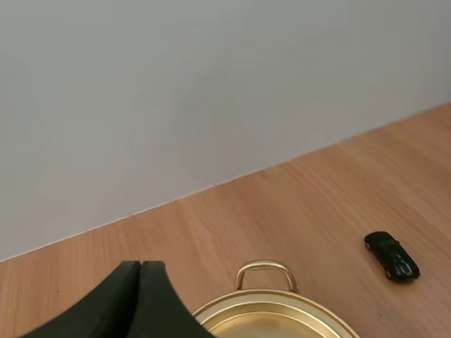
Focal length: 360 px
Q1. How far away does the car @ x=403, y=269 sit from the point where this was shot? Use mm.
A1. about 358 millimeters

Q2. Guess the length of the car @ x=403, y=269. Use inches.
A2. about 2.5 inches

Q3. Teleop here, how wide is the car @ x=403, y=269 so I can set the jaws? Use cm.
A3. about 2.9 centimeters

